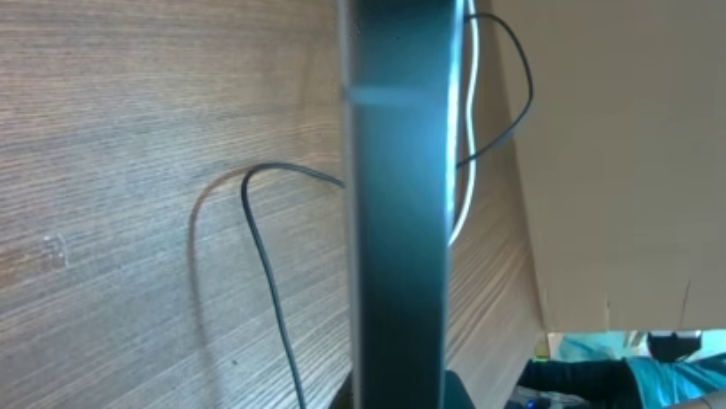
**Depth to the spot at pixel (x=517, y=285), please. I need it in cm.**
88 cm.

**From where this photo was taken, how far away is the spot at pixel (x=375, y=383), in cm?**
6 cm.

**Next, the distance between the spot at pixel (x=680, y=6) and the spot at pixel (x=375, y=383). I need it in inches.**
35 in.

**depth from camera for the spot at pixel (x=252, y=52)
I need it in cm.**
42 cm.

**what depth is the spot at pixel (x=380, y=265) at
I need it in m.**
0.05 m.

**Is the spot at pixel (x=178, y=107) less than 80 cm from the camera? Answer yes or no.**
Yes.

